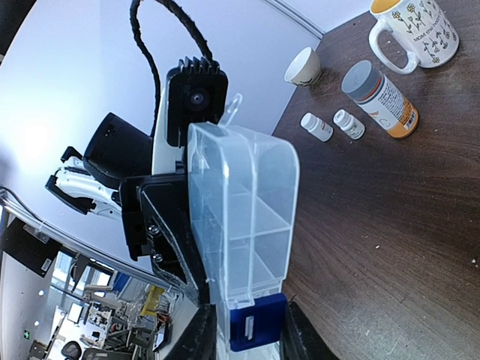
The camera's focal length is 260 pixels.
The planar move that aligns the end effector with the labelled bottle at 365,85 is 13 centimetres to the right and 8 centimetres up.
